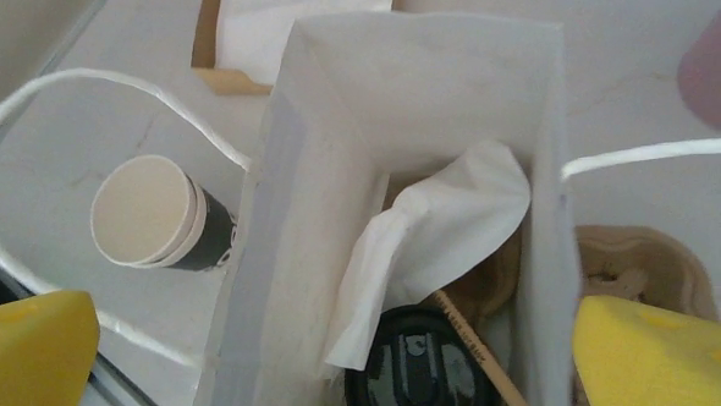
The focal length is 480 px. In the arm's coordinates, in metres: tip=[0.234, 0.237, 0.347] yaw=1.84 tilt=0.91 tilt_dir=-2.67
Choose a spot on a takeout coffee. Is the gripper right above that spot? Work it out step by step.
Takeout coffee: at (424, 379)
Where the gripper would land: (423, 342)
Error right in the picture ≈ 0.000 m
Error up in the picture ≈ -0.020 m
Picture right, in the arm's axes = (cos(yaw), sin(yaw)) = (cos(1.84), sin(1.84)) = (-0.266, 0.964)
Picture up, in the arm's axes = (-sin(yaw), cos(yaw)) = (-0.964, -0.266)
Move = error right × picture right + error up × picture up = 0.000 × (-0.266, 0.964) + (-0.020) × (-0.964, -0.266) = (0.019, 0.005) m
New position = tip + move = (0.234, 0.237) + (0.019, 0.005) = (0.253, 0.242) m
Length of the move = √(0.019² + 0.005²) = 0.01965 m
Lined up (within 0.02 m)? 0.01965 < 0.02, so yes
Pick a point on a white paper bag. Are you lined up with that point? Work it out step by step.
White paper bag: at (306, 218)
Where the gripper would land: (423, 342)
Error right in the picture ≈ -0.050 m
Error up in the picture ≈ 0.057 m
Picture right, in the arm's axes = (cos(yaw), sin(yaw)) = (cos(1.84), sin(1.84)) = (-0.266, 0.964)
Picture up, in the arm's axes = (-sin(yaw), cos(yaw)) = (-0.964, -0.266)
Move = error right × picture right + error up × picture up = -0.050 × (-0.266, 0.964) + 0.057 × (-0.964, -0.266) = (-0.042, -0.063) m
New position = tip + move = (0.234, 0.237) + (-0.042, -0.063) = (0.192, 0.174) m
Length of the move = √((-0.042)² + (-0.063)²) = 0.076 m
Lined up (within 0.02 m)? 0.076 ≥ 0.02, so no
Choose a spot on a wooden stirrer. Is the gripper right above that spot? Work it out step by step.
Wooden stirrer: at (490, 367)
Where the gripper would land: (423, 342)
Error right in the picture ≈ 0.035 m
Error up in the picture ≈ -0.013 m
Picture right, in the arm's axes = (cos(yaw), sin(yaw)) = (cos(1.84), sin(1.84)) = (-0.266, 0.964)
Picture up, in the arm's axes = (-sin(yaw), cos(yaw)) = (-0.964, -0.266)
Move = error right × picture right + error up × picture up = 0.035 × (-0.266, 0.964) + (-0.013) × (-0.964, -0.266) = (0.003, 0.037) m
New position = tip + move = (0.234, 0.237) + (0.003, 0.037) = (0.237, 0.274) m
Length of the move = √(0.003² + 0.037²) = 0.037 m
Lined up (within 0.02 m)? 0.037 ≥ 0.02, so no
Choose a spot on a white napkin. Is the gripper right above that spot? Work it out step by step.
White napkin: at (439, 236)
Where the gripper would land: (423, 342)
Error right in the picture ≈ 0.014 m
Error up in the picture ≈ 0.059 m
Picture right, in the arm's axes = (cos(yaw), sin(yaw)) = (cos(1.84), sin(1.84)) = (-0.266, 0.964)
Picture up, in the arm's axes = (-sin(yaw), cos(yaw)) = (-0.964, -0.266)
Move = error right × picture right + error up × picture up = 0.014 × (-0.266, 0.964) + 0.059 × (-0.964, -0.266) = (-0.061, -0.002) m
New position = tip + move = (0.234, 0.237) + (-0.061, -0.002) = (0.173, 0.235) m
Length of the move = √((-0.061)² + (-0.002)²) = 0.061 m
Lined up (within 0.02 m)? 0.061 ≥ 0.02, so no
